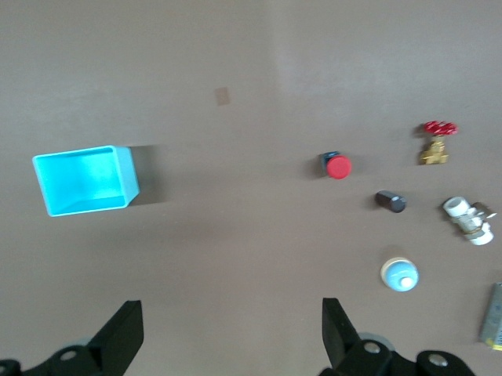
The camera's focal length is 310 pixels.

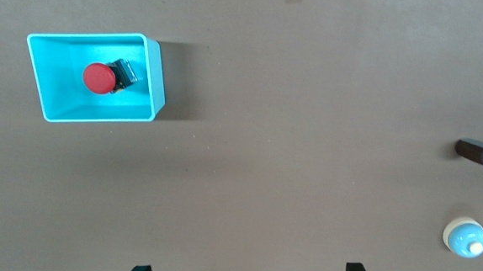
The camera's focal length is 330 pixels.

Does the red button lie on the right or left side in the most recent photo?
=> left
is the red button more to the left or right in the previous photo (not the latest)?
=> right
